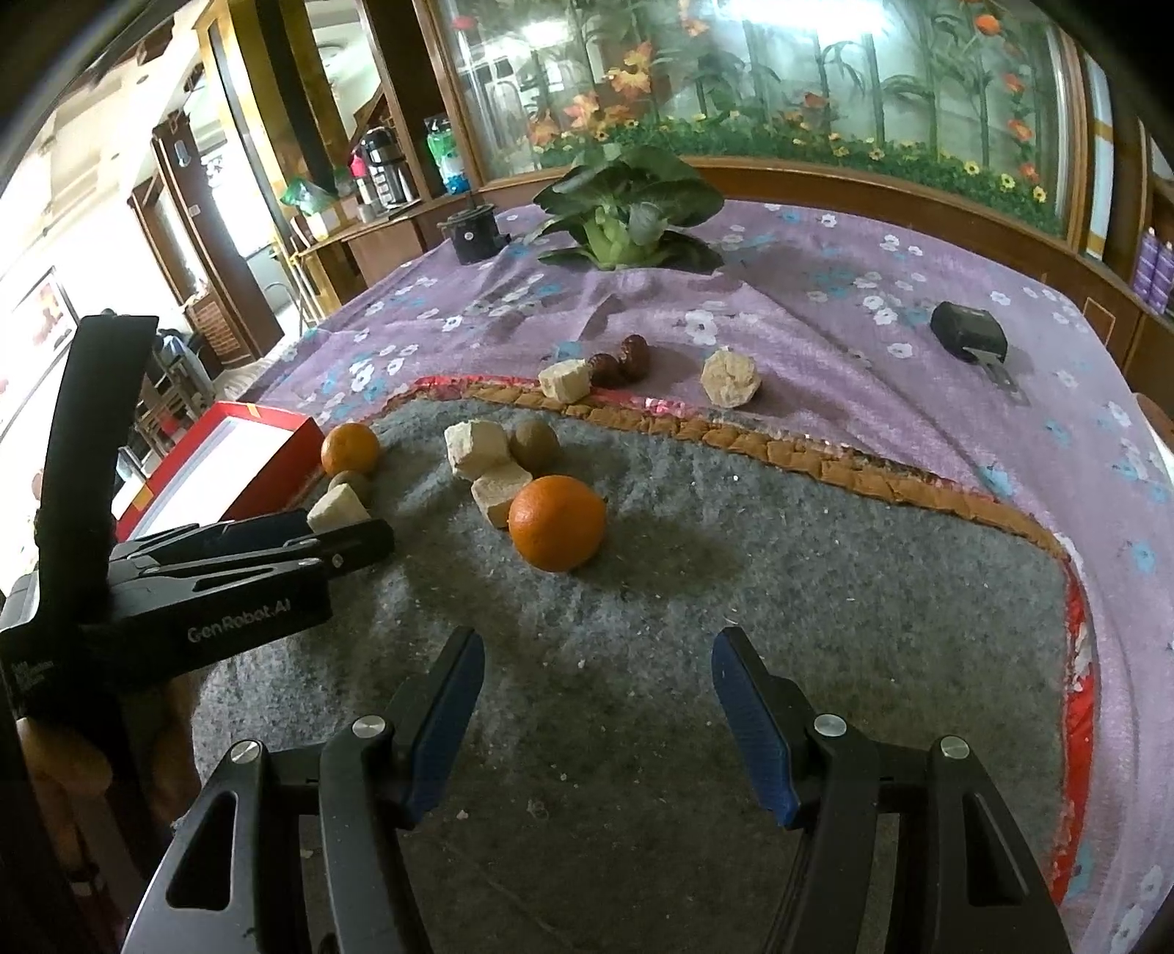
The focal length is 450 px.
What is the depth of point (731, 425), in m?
0.189
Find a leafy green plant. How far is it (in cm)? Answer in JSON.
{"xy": [617, 207], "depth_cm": 29.1}
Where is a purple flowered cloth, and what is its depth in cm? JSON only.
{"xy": [829, 299], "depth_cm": 27.1}
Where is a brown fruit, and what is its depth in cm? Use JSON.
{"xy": [633, 349], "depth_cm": 23.2}
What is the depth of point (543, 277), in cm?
37.1
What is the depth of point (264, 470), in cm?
21.2
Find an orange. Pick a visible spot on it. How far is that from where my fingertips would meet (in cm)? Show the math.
Where the fingertips would meet: at (595, 647), depth ≈ 12.9 cm
Orange: at (556, 514), depth ≈ 14.7 cm
Ahead = object depth - fingertip depth = 14.7 - 12.9 = 1.8 cm
Right of the fingertips ≈ -1.3 cm
Down from the fingertips ≈ -3.9 cm
Distance = √(ahead² + right² + down²) = √(1.8² + (-1.3)² + (-3.9)²) = 4.5 cm
